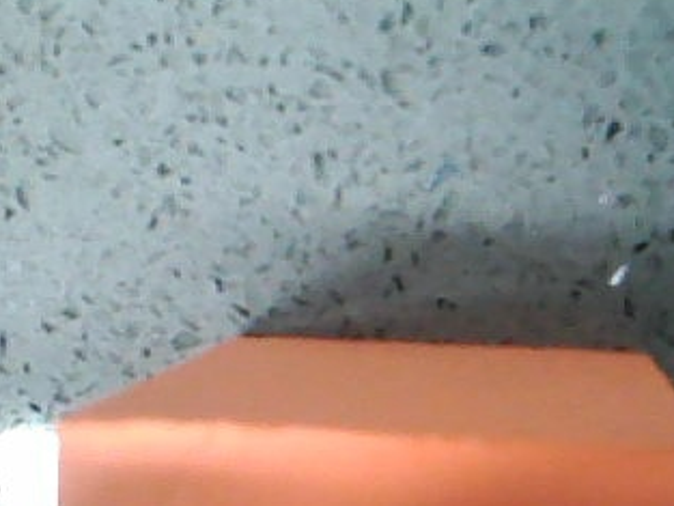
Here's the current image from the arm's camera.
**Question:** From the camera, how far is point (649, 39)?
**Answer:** 14 cm

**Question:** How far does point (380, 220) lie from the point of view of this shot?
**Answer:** 15 cm

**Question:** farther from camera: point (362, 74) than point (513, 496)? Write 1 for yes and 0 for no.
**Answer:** 1

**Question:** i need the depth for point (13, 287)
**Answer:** 16 cm

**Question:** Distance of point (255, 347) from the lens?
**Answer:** 14 cm

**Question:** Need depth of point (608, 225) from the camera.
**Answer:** 15 cm

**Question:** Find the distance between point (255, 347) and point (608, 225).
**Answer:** 5 cm

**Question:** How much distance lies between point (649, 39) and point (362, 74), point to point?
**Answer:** 4 cm

